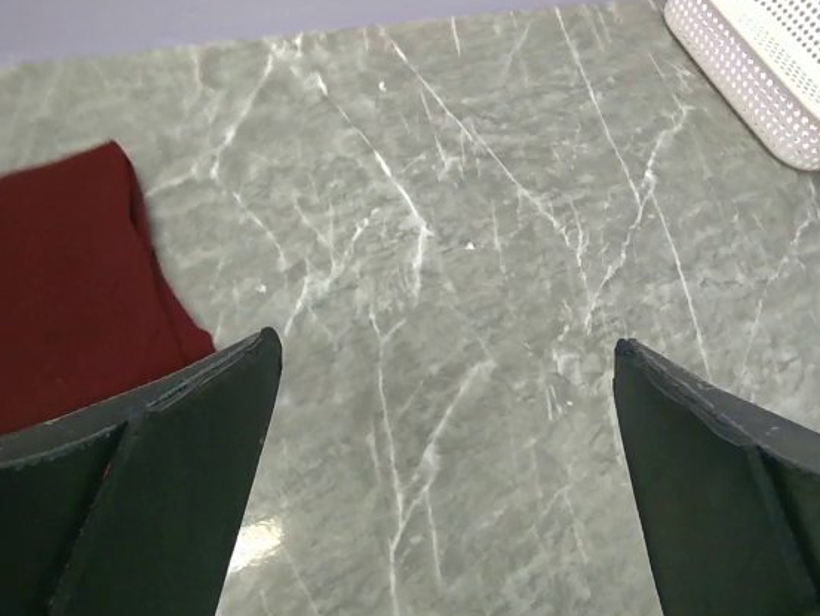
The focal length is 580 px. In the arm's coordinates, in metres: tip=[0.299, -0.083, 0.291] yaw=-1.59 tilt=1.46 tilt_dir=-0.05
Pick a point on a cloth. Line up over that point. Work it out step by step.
Cloth: at (92, 325)
Spot straight below the gripper: (359, 531)
Error right in the image ≈ -0.192 m
Error up in the image ≈ 0.114 m
Image right, in the arm's axes = (cos(yaw), sin(yaw)) = (cos(-1.59), sin(-1.59)) = (-0.019, -1.000)
Image up, in the arm's axes = (-sin(yaw), cos(yaw)) = (1.000, -0.019)
Move = error right * image right + error up * image up = -0.192 * (-0.019, -1.000) + 0.114 * (1.000, -0.019) = (0.118, 0.190) m
Goal = tip + move = (0.299, -0.083) + (0.118, 0.190) = (0.417, 0.107) m
Length of the move = sqrt(0.118^2 + 0.190^2) = 0.224 m
Already lined up (within 0.02 m)? 0.224 >= 0.02, so no
